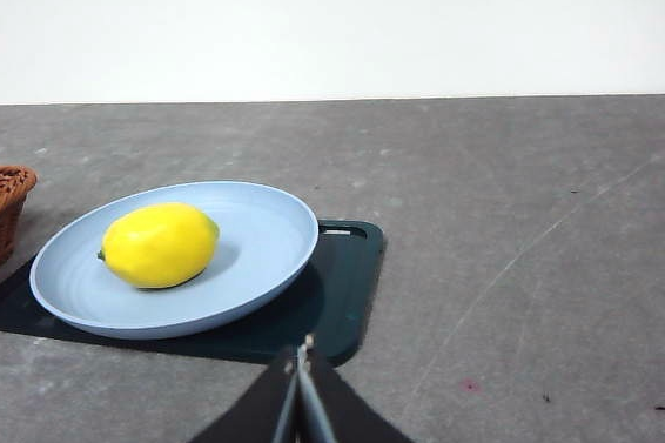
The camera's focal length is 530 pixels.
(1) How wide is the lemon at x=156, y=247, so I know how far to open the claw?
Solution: 2.9in
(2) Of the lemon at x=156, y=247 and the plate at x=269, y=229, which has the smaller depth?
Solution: The lemon
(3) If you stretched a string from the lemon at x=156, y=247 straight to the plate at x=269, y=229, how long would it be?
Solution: 4.0in
